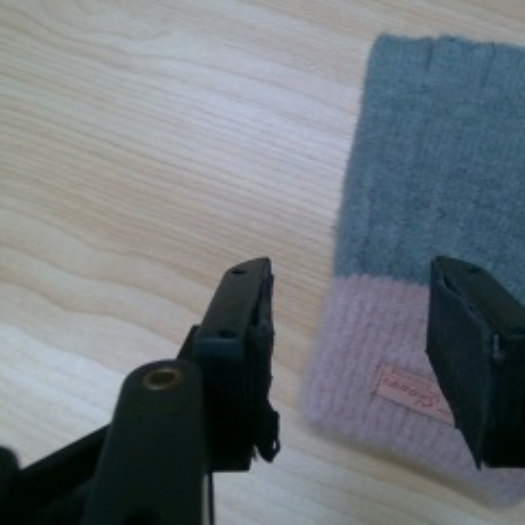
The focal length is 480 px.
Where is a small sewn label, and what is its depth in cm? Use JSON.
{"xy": [401, 388], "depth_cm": 15.6}
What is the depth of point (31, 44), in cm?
22.1
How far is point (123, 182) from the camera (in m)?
0.200
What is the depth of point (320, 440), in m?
0.170
